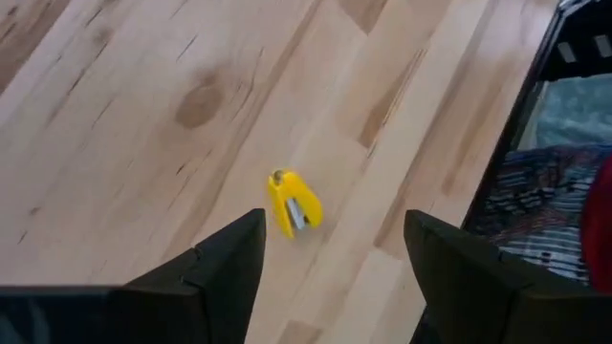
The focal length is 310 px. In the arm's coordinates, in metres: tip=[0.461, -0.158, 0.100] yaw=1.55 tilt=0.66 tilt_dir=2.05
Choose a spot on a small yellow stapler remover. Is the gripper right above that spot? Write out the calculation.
Small yellow stapler remover: pixel (294, 203)
Going straight down, the gripper lands at: (246, 203)
Gap right in the image ≈ 0.021 m
Gap up in the image ≈ 0.000 m
Image right, in the arm's axes = (cos(yaw), sin(yaw)) = (cos(1.55), sin(1.55)) = (0.021, 1.000)
Image up, in the arm's axes = (-sin(yaw), cos(yaw)) = (-1.000, 0.021)
Move = gap right · image right + gap up · image up = 0.021 · (0.021, 1.000) + 0.000 · (-1.000, 0.021) = (0.000, 0.021) m
Target = tip + move = (0.461, -0.158) + (0.000, 0.021) = (0.461, -0.137) m
Distance to move = √(0.000² + 0.021²) = 0.021 m
Lined up (within 0.02 m)? 0.021 ≥ 0.02, so no
